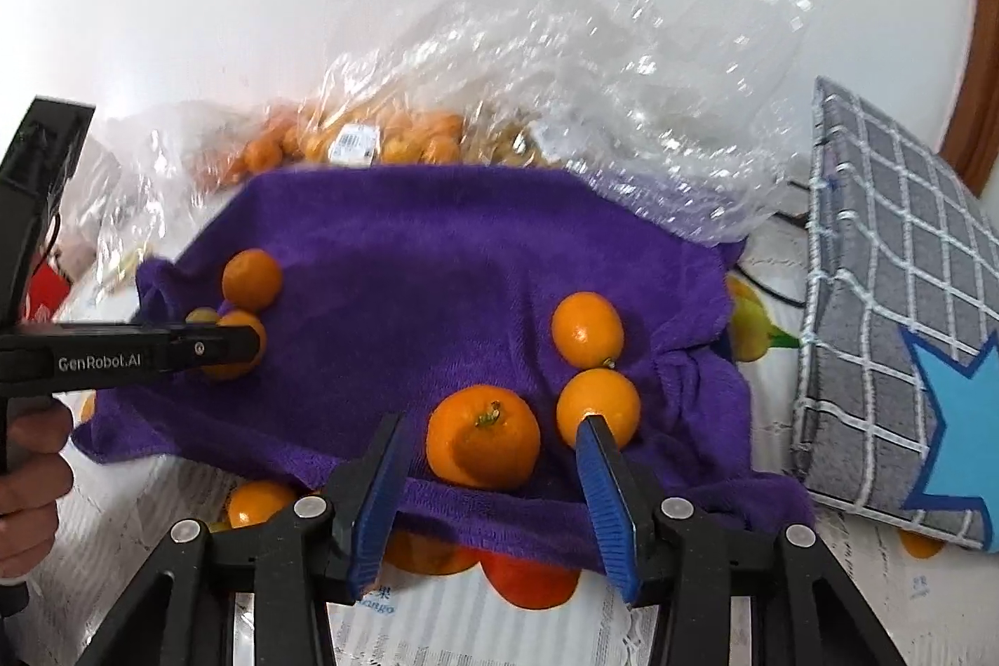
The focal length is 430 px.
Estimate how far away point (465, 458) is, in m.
0.141
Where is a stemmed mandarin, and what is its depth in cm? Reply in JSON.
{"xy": [483, 438], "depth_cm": 14.2}
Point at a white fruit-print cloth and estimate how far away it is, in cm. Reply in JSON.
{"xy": [485, 652], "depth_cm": 12.1}
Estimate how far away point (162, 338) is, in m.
0.120
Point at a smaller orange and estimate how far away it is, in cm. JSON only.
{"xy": [601, 403], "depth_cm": 15.4}
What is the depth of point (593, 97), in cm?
26.5
